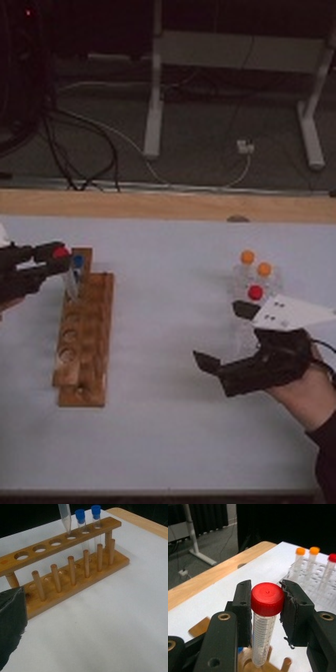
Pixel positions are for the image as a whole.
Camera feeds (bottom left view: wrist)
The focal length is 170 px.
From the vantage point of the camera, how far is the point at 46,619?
281mm

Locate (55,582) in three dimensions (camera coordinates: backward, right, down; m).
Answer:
(-0.282, -0.046, -0.009)

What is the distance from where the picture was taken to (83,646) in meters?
0.24

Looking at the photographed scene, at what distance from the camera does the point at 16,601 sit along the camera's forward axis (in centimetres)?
7.8

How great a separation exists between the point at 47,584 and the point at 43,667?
0.466ft

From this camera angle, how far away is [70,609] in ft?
0.96

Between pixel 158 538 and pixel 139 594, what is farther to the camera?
pixel 158 538

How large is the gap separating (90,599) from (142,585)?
0.10m

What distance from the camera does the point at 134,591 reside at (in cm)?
31.1

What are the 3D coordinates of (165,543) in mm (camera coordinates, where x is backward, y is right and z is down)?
(-415, 202, -110)

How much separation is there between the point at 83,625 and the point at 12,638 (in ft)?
0.65

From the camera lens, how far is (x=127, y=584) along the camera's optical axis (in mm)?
325

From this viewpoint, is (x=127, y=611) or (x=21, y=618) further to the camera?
(x=127, y=611)

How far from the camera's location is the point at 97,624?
0.879 feet

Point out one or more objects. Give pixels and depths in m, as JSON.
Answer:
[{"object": "wooden rack", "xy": [55, 576], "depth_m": 0.272}]

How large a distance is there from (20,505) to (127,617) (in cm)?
109.0

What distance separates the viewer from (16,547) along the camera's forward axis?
44.4 centimetres
